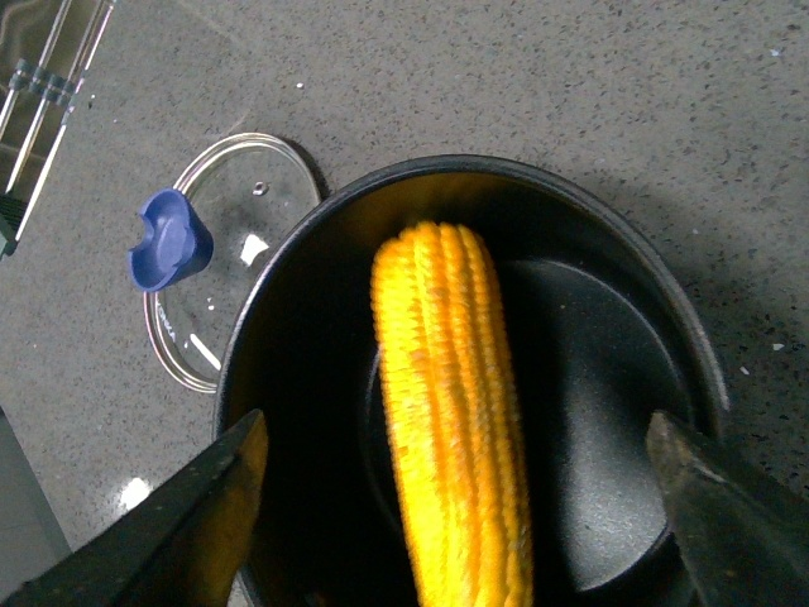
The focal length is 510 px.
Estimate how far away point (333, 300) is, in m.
0.22
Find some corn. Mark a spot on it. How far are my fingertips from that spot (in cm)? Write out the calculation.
Where the fingertips would meet: at (444, 422), depth ~ 10.0 cm
Corn: at (448, 376), depth ~ 17.6 cm
Ahead = object depth - fingertip depth = 17.6 - 10.0 = 7.6 cm
Right of the fingertips ~ 0.7 cm
Down from the fingertips ~ 0.1 cm
Total distance = sqrt(ahead**2 + right**2 + down**2) = sqrt(7.6**2 + 0.7**2 + 0.1**2) = 7.6 cm
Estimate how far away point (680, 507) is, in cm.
8.9
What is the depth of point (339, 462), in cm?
23.2
